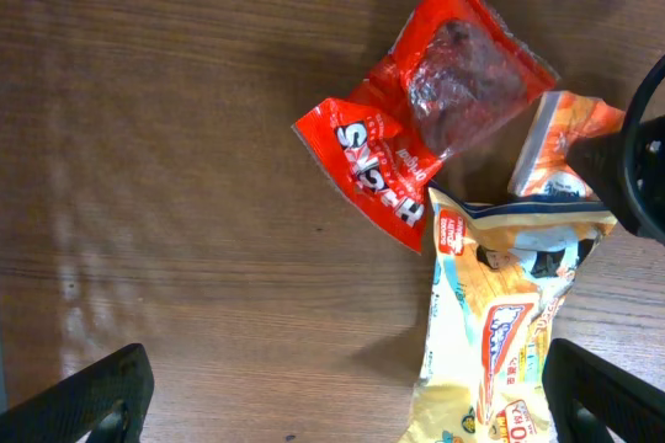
In a swap of the red snack packet near <457, 79> and the orange packet near <575, 117>, is the red snack packet near <457, 79>'s trip across the image toward the left or right? -> right
Which way should the camera pan to bring the yellow snack bag near <515, 246> to the middle of the frame: left or right? -> right
If the red snack packet near <457, 79> were in the middle of the frame, which direction, left or right, would the camera turn to put the orange packet near <575, 117> there instead? -> right
